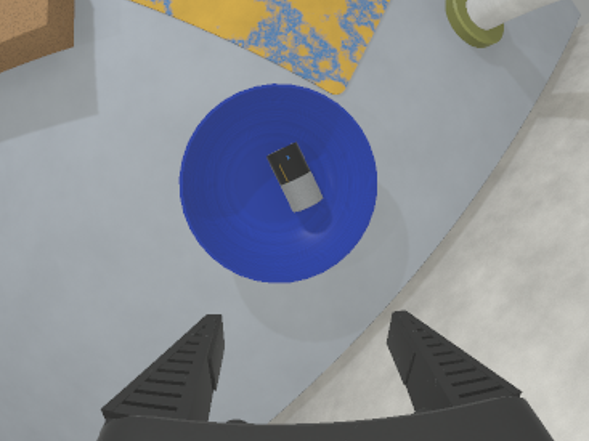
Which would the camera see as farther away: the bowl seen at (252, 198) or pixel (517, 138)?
Pixel (517, 138).
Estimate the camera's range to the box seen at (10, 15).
8.5 inches.
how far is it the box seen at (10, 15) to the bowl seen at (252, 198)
12.9 inches.
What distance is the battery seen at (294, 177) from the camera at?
12.6 inches.
